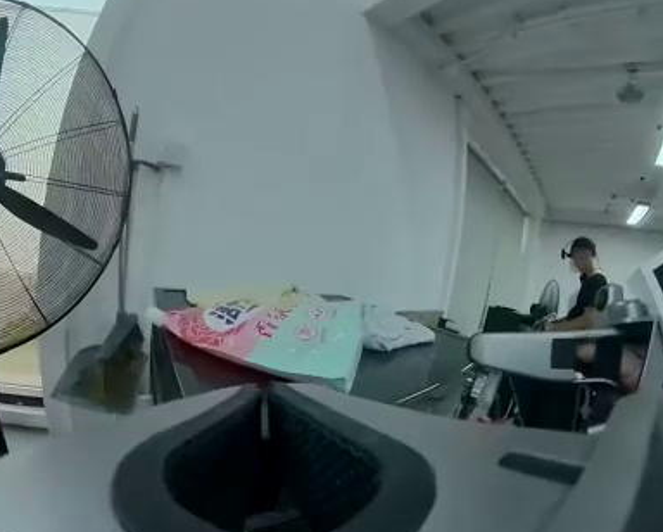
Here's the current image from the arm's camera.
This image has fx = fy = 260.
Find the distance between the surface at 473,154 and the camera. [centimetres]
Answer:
253.3 cm
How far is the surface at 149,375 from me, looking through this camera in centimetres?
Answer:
62.8 cm
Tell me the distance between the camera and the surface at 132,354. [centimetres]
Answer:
60.9 cm
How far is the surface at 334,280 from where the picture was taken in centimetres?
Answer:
123.4 cm
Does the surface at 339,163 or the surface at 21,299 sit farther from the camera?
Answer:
The surface at 339,163
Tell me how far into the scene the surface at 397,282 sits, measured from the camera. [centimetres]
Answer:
159.5 cm
